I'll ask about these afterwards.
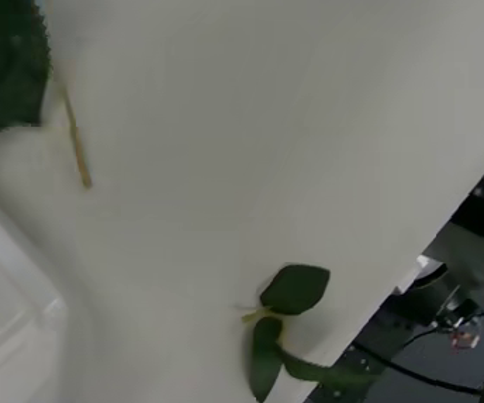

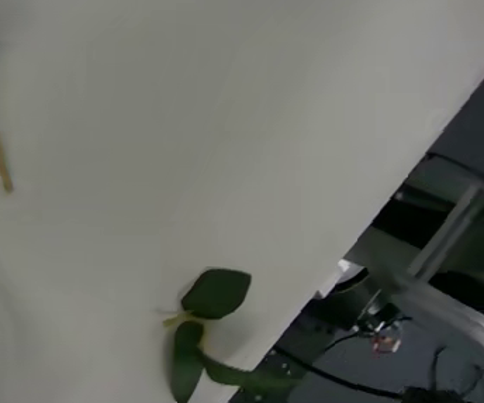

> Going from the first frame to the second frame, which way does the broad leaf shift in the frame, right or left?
Left
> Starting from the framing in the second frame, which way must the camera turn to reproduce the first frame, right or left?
Left
